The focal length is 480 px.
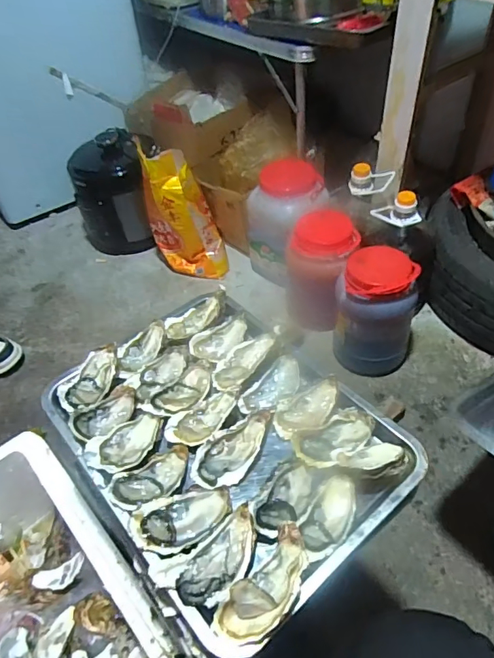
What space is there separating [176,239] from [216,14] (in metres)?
0.665

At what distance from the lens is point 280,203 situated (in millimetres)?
1252

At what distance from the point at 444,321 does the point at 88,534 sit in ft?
3.156

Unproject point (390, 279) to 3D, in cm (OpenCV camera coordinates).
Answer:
(29.7, -10.1, 98.9)

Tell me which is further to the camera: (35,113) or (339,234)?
(35,113)

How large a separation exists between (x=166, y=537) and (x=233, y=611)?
0.091 meters

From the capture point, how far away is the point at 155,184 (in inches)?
47.36

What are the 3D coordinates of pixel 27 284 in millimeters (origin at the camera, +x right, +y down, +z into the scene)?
(-673, -137, 1480)

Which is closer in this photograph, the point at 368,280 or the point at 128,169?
the point at 368,280

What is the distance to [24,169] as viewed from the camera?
1575 mm

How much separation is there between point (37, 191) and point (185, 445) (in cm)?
141.3

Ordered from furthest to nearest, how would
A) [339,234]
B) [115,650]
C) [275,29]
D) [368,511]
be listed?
1. [275,29]
2. [339,234]
3. [115,650]
4. [368,511]

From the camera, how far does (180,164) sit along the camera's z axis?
1242 millimetres

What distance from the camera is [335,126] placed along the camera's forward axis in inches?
89.82

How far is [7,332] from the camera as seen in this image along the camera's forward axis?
4.382ft

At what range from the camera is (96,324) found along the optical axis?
135.3cm

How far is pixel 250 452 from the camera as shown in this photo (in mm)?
538

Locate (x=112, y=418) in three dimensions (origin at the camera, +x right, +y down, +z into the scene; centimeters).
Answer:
(-15.9, 10.5, 56.9)

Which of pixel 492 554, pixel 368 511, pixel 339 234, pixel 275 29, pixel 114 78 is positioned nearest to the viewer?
pixel 368 511

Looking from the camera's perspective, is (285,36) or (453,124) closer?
(285,36)

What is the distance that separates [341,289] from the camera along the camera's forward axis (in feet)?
3.418

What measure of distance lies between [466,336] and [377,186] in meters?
0.435

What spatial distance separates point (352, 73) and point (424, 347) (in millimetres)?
1442
